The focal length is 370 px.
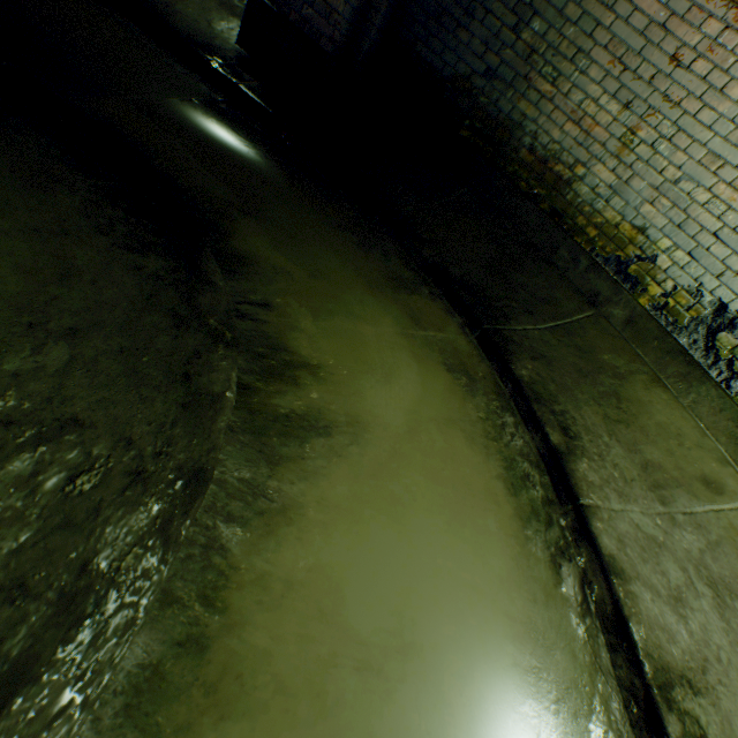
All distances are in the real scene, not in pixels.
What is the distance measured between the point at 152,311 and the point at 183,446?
450 mm

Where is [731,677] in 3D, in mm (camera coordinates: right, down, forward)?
(1484, 1262, 1510)

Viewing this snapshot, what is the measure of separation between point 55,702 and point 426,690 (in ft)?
2.79

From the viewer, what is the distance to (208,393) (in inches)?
41.4

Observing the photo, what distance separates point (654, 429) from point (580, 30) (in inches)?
128

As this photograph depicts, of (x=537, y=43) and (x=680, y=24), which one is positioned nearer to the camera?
(x=680, y=24)

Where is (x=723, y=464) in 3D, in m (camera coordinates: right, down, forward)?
(2.28, 0.61, 2.38)

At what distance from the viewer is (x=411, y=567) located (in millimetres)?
1212

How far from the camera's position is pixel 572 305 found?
3207mm

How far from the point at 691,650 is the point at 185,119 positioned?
147 inches

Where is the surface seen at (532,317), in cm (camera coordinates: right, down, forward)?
(133, -42, 301)

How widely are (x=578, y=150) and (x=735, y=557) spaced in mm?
3249

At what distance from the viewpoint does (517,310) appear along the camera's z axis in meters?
2.97

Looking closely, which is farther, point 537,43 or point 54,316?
point 537,43

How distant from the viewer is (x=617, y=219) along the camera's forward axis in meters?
3.23

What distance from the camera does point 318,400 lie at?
1445mm

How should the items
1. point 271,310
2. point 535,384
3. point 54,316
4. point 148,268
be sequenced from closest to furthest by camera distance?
1. point 54,316
2. point 148,268
3. point 271,310
4. point 535,384

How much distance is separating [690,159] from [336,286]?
304cm

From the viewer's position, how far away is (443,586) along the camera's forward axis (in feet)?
4.05

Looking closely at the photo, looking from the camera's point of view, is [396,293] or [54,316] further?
[396,293]

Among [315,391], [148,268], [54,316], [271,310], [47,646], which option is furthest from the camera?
[271,310]

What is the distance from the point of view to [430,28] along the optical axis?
3414mm

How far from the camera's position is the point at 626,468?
222 cm
